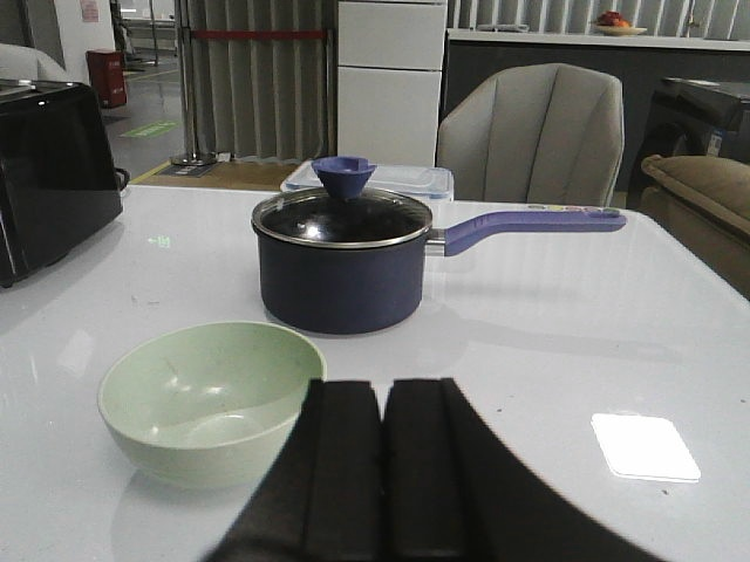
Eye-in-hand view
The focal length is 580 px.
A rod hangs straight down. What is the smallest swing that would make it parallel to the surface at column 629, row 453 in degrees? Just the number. 89
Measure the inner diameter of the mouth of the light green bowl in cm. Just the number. 13.2
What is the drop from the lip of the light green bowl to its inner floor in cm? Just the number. 5.4
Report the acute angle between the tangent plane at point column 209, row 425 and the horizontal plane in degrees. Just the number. 1
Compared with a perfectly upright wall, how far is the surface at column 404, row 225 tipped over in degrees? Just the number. 82
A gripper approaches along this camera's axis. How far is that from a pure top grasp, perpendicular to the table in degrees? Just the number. 65
